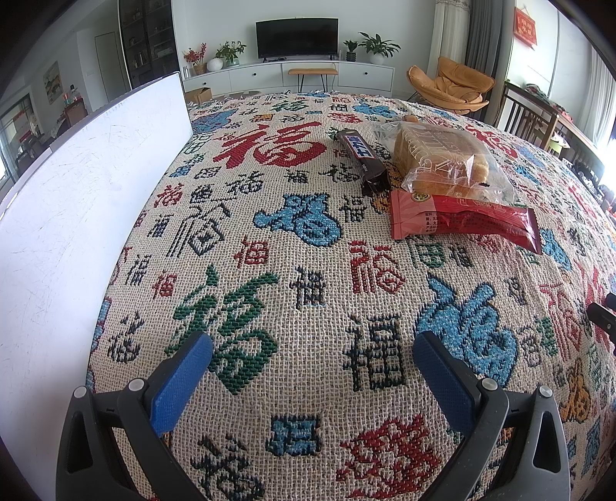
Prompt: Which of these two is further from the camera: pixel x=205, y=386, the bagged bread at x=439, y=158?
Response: bagged bread at x=439, y=158

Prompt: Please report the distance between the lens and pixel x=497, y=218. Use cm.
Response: 13.6

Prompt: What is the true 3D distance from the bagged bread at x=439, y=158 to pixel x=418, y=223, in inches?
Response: 2.3

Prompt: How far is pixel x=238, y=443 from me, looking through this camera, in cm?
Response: 8.3

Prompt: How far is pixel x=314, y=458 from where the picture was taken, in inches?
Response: 3.1

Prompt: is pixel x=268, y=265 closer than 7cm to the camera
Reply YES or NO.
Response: NO

